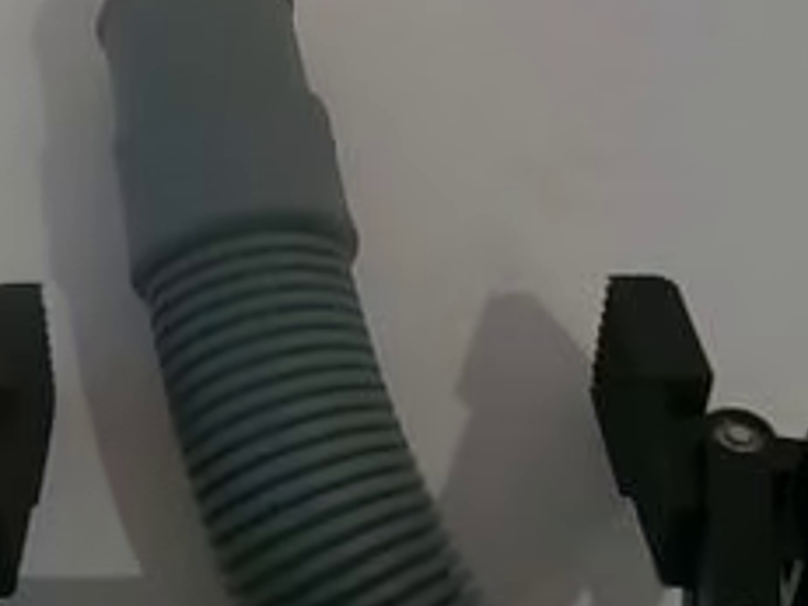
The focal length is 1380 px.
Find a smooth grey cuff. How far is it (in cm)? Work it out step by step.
Pixel: (211, 85)
Edge pixels: (115, 126), (312, 94)
Size in the image = √((312 - 115)² + (126 - 94)²) = 200 px
True size ≈ 2.2 cm
Depth = focal length · true size / size in the image = 1380 · 2.2 / 200 = 15.2 cm
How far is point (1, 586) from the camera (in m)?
0.135
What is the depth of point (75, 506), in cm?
14.2
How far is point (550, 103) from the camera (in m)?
0.171
